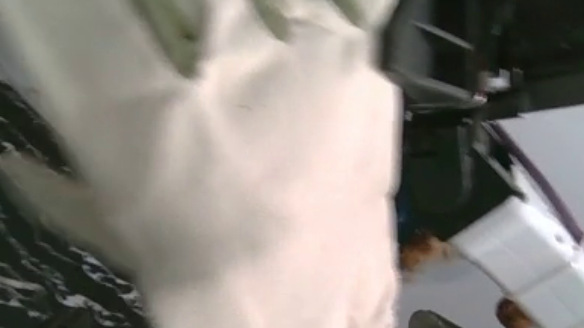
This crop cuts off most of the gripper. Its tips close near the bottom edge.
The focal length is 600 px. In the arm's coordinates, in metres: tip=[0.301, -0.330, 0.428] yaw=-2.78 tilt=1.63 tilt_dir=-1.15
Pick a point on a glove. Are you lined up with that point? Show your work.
Glove: pixel (233, 151)
Spot straight below the gripper: below the picture
Offset right in the picture ≈ -0.021 m
Offset up in the picture ≈ 0.038 m
Picture right, in the arm's axes = (cos(yaw), sin(yaw)) = (cos(-2.78), sin(-2.78)) = (-0.935, -0.354)
Picture up, in the arm's axes = (-sin(yaw), cos(yaw)) = (0.354, -0.935)
Move = offset right · picture right + offset up · picture up = -0.021 · (-0.935, -0.354) + 0.038 · (0.354, -0.935) = (0.033, -0.028) m
Target = tip + move = (0.301, -0.330) + (0.033, -0.028) = (0.334, -0.358) m
Length of the move = √(0.033² + (-0.028)²) = 0.043 m
Lined up (within 0.02 m)? 0.043 ≥ 0.02, so no
